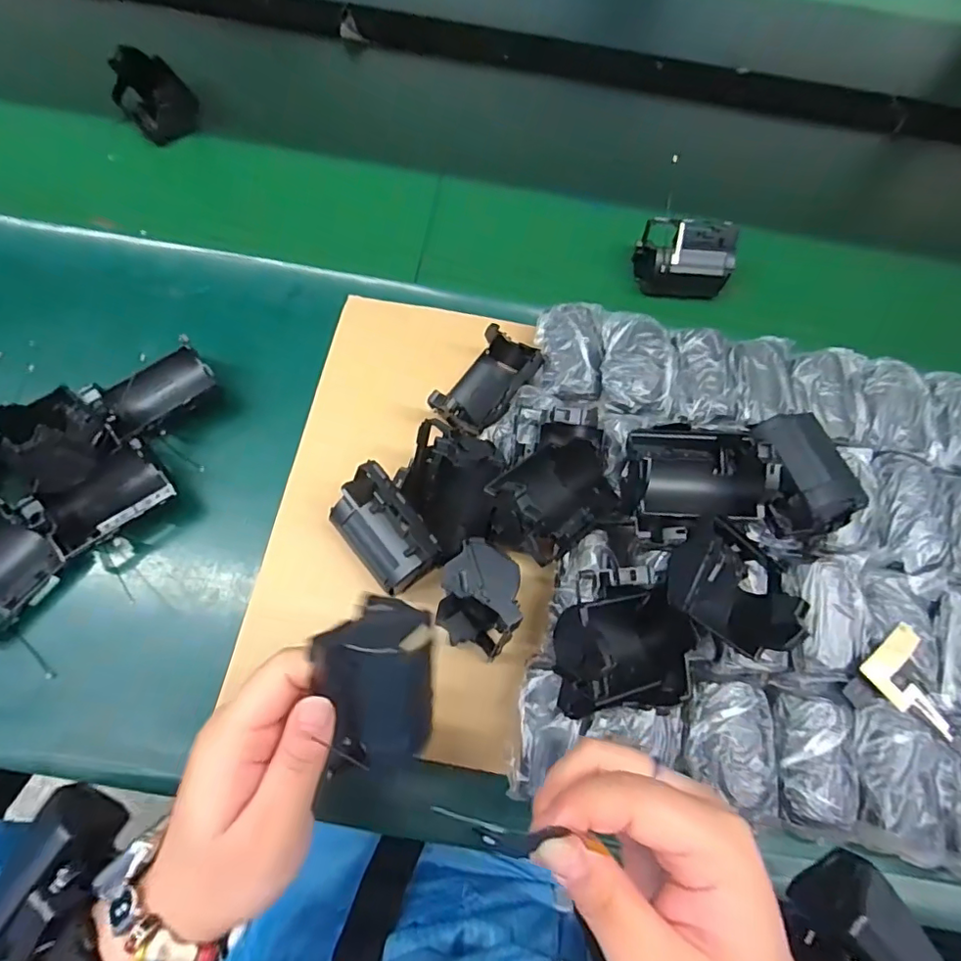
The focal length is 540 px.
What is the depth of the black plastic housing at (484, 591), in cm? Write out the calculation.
Endpoints: (486, 541), (486, 656)
Actual size ≈ 6.5 cm
Size in pixels = 656 - 541 = 115 px
Distance = focal length × actual size / size in pixels = 540 × 6.5 / 115 = 30.5 cm
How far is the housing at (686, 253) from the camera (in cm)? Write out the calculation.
Endpoints: (631, 258), (736, 258)
Actual size ≈ 8.2 cm
Size in pixels = 736 - 631 = 105 px
Distance = focal length × actual size / size in pixels = 540 × 8.2 / 105 = 42.2 cm
